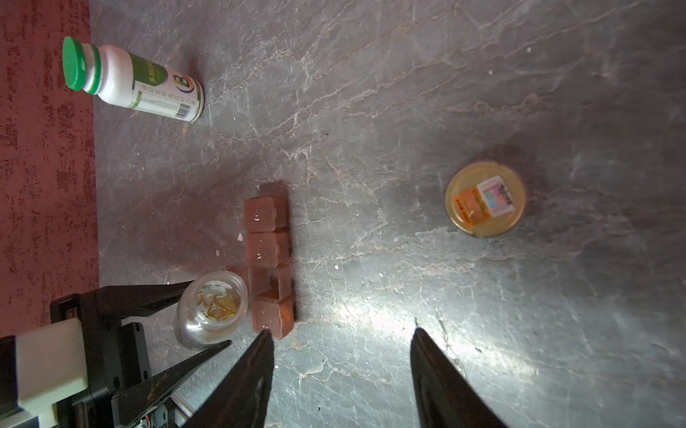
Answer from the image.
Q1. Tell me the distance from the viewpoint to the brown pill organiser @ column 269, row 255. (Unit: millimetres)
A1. 207 mm.

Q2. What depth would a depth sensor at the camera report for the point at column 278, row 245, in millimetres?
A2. 206 mm.

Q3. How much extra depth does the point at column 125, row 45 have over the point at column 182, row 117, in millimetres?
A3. 133 mm.

